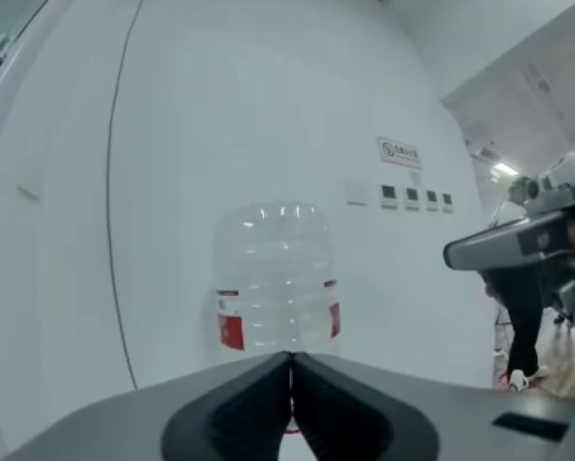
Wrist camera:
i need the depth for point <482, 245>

15.0 cm

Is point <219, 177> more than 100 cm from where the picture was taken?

No

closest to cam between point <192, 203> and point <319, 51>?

Point <192, 203>

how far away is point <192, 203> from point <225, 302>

33.4 cm

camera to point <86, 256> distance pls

45.6 cm

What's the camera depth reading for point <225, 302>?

36.1 cm

